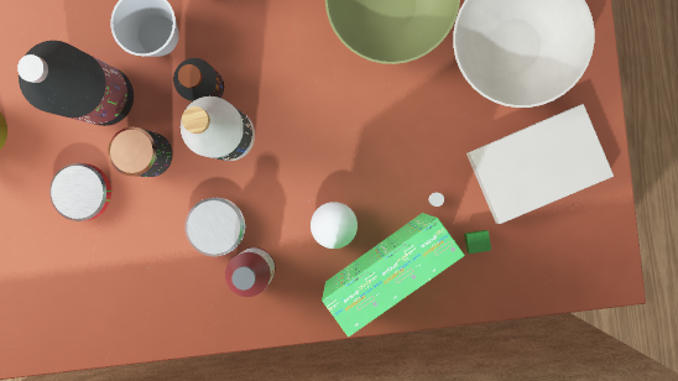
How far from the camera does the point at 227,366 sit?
1665 millimetres

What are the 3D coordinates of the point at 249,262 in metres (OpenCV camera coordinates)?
(-0.119, 0.096, 1.173)

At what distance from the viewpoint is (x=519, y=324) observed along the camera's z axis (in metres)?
1.75

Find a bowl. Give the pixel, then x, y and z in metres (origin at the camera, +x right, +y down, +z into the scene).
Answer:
(523, 37), at (0.260, -0.215, 1.292)

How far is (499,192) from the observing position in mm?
1261

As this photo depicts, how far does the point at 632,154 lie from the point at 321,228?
1.04 metres

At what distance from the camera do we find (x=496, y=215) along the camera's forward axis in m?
1.26

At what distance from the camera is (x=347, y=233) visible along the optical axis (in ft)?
4.07

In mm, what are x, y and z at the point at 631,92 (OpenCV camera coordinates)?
(640, -214, 2017)

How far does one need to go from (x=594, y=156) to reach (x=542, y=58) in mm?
157

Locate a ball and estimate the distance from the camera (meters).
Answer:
(333, 225), 1.232 meters

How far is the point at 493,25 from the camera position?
129.1cm

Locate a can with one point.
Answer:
(79, 192)

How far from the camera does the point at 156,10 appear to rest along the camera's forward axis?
1274 millimetres

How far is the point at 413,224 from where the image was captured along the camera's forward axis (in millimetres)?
1212
